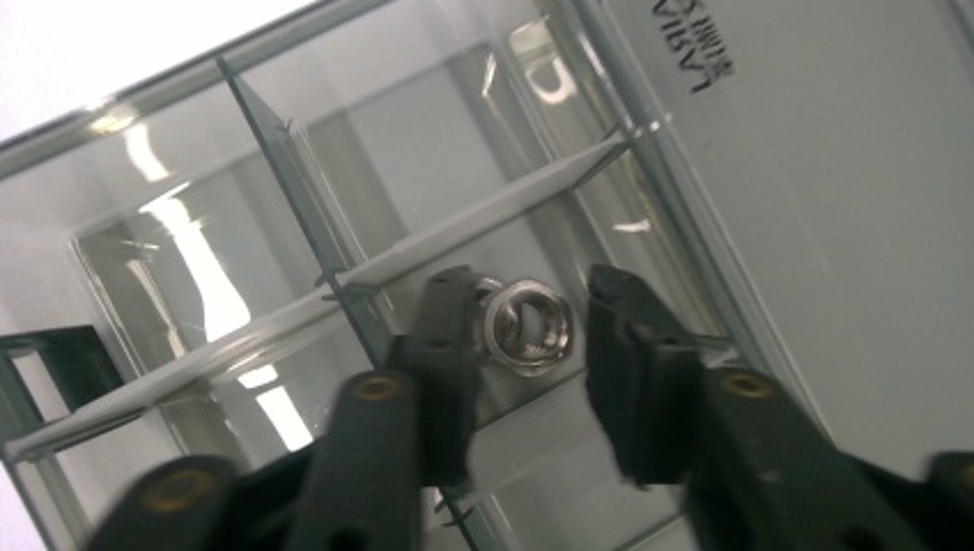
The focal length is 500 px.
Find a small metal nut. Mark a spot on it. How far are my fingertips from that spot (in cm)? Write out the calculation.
Where the fingertips would meet: pixel (525, 304), depth ~ 11.2 cm
Small metal nut: pixel (524, 329), depth ~ 12.4 cm
Ahead = object depth - fingertip depth = 12.4 - 11.2 = 1.2 cm
Right of the fingertips ~ 0.1 cm
Down from the fingertips ~ 0.7 cm
Distance = sqrt(ahead**2 + right**2 + down**2) = sqrt(1.2**2 + 0.1**2 + 0.7**2) = 1.4 cm
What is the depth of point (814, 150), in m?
0.14
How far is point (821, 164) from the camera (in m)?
0.14
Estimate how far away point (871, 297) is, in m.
0.14
